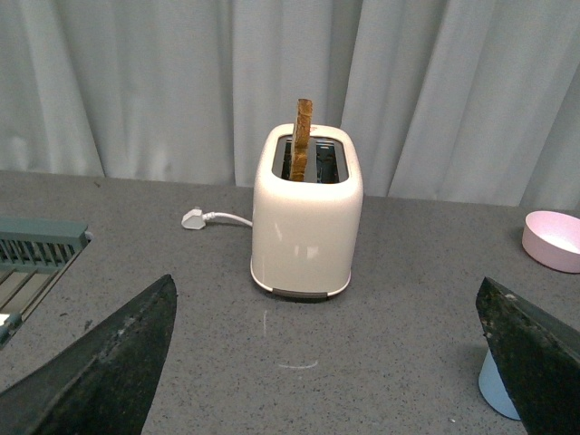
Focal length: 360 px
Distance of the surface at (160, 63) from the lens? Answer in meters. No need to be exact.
0.61 meters.

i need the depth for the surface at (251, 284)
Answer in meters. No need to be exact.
0.50 meters.

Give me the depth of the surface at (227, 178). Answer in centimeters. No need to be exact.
73 centimeters.

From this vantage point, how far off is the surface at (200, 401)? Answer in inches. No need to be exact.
14 inches.

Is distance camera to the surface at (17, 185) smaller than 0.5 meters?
No.

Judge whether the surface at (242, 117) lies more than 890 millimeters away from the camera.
No.

